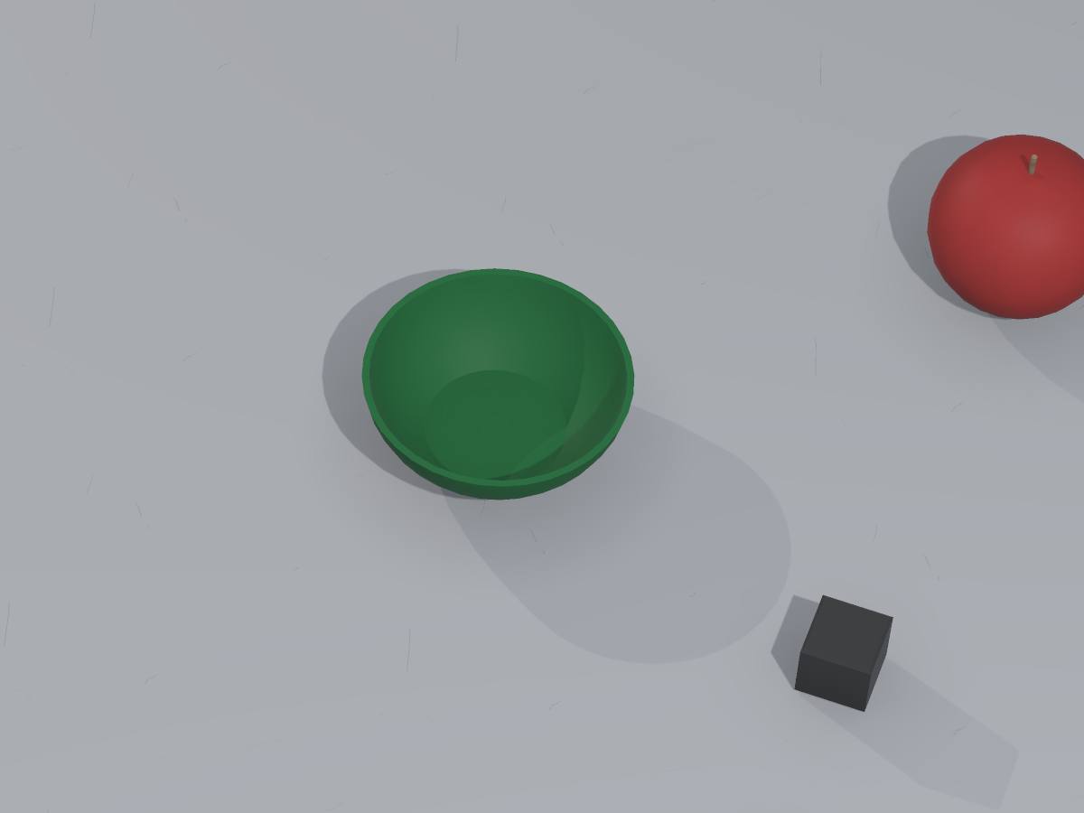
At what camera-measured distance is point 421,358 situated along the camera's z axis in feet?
6.329

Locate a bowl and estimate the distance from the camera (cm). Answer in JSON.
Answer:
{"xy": [498, 382], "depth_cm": 193.6}

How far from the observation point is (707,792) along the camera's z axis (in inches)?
71.86

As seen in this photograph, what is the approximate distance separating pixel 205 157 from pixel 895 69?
309mm

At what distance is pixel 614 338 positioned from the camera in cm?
190.9

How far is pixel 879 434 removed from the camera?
193.4cm

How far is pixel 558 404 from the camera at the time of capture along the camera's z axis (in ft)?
6.334

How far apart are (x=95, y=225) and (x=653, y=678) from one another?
1.070ft

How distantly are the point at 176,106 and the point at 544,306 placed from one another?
0.206 metres

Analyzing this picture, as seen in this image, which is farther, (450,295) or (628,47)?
(628,47)

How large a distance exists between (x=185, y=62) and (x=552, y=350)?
23.0 cm

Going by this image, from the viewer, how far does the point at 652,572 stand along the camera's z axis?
1887 mm

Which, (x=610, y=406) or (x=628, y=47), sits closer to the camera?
(x=610, y=406)

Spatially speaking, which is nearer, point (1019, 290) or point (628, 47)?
point (1019, 290)

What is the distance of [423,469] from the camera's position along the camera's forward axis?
186.8cm

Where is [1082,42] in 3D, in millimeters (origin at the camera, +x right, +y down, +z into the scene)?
(241, -163, 2069)

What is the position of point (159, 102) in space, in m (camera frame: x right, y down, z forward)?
(-0.167, -0.133, 2.025)

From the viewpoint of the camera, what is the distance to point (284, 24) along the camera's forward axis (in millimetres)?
2055
